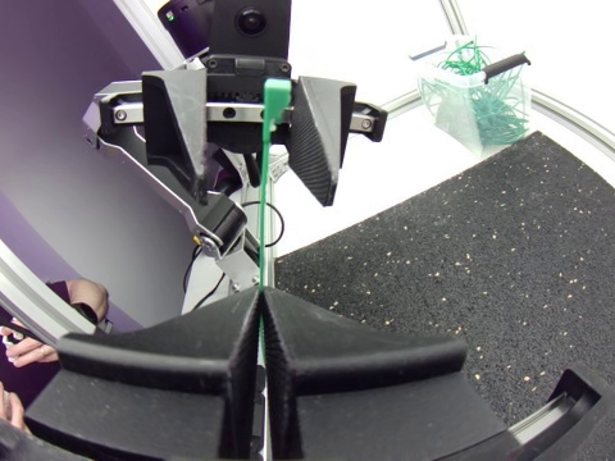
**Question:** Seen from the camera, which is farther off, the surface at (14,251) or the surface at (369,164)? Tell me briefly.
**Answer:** The surface at (14,251) is further away.

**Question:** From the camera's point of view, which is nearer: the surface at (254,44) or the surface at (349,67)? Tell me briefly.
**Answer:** Should be the surface at (254,44).

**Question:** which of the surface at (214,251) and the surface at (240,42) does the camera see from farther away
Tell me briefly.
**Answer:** I think the surface at (214,251).

